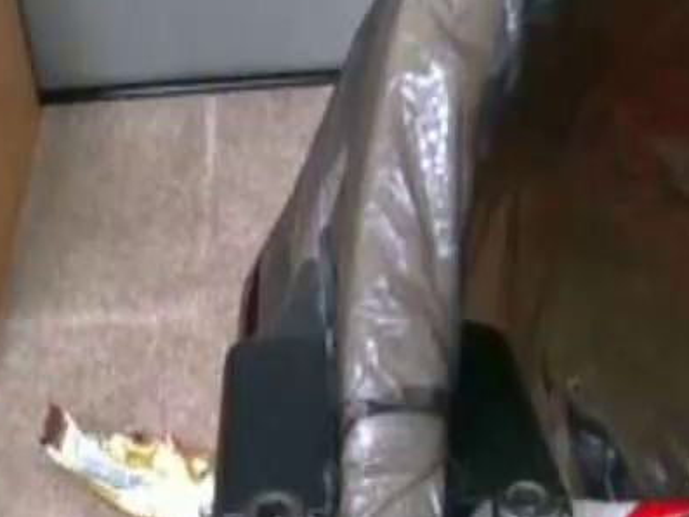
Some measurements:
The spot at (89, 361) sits 30.8 in from the camera.
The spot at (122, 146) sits 37.6 in from the camera.
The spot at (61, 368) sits 30.6 in from the camera.
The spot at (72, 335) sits 31.5 in from the camera.
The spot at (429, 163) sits 4.4 in from the camera.
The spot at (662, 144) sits 8.5 in from the camera.
